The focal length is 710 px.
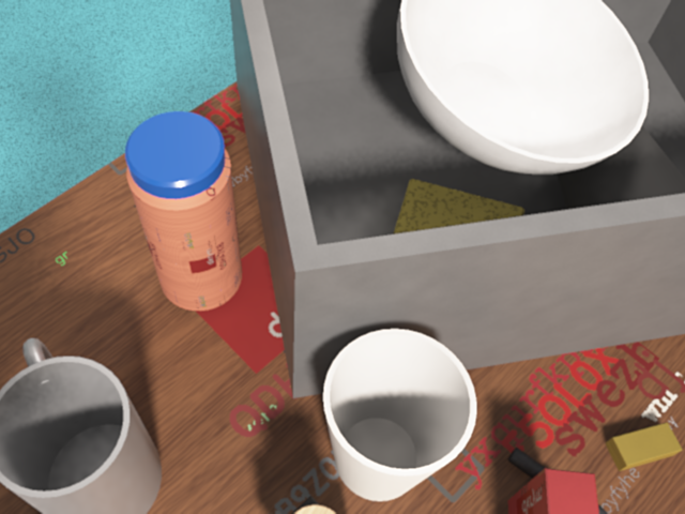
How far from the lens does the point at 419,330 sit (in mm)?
425

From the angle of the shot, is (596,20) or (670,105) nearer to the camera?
(596,20)

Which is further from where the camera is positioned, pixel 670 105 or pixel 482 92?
pixel 670 105

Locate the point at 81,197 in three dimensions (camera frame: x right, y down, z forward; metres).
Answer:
(-0.207, -0.047, 0.555)

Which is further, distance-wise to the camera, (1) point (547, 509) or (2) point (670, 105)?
(2) point (670, 105)

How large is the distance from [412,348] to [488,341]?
8.3 cm

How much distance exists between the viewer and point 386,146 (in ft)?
1.961

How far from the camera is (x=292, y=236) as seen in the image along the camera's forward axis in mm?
346

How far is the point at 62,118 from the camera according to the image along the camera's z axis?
179.6cm

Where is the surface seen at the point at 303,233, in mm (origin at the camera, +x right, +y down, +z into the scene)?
(-19, -11, 347)

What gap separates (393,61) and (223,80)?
4.432ft

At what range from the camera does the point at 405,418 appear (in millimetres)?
460

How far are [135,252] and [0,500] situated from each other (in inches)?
7.60

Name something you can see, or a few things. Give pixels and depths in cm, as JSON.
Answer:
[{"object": "cup", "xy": [396, 411], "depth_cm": 46.1}, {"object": "mug", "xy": [71, 439], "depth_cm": 45.1}, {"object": "jar", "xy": [186, 207], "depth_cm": 39.8}, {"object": "block", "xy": [643, 447], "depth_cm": 46.6}]

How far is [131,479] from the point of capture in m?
0.380

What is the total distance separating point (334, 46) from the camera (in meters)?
0.603

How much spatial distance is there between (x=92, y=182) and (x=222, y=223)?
0.617ft

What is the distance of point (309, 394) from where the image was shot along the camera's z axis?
18.93 inches
